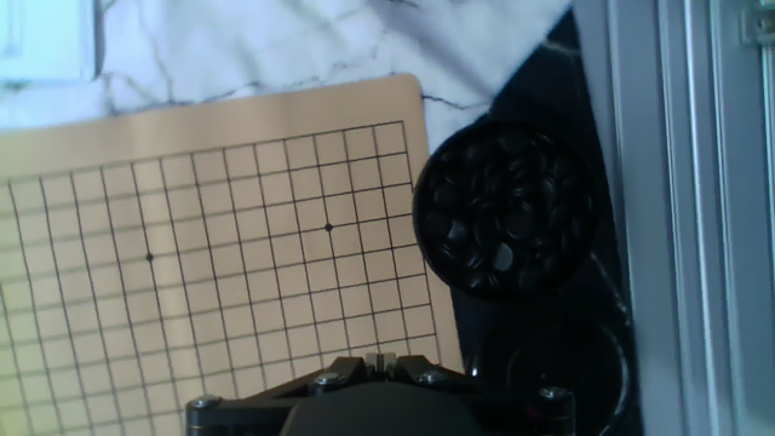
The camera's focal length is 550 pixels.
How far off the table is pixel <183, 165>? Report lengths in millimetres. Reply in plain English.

Its height is 0 mm.

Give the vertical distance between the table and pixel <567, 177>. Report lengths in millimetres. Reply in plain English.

Its height is 41 mm.

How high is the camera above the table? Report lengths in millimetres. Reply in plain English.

The camera is at 414 mm.

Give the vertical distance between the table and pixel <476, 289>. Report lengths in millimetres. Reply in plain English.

It's 41 mm up.

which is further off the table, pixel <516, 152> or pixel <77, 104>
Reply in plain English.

Pixel <516, 152> is higher.

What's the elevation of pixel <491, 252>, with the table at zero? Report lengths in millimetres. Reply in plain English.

Its height is 37 mm.

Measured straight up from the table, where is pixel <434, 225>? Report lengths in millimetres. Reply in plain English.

Its height is 36 mm.

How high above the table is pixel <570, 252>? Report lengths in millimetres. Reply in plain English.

Its height is 45 mm.

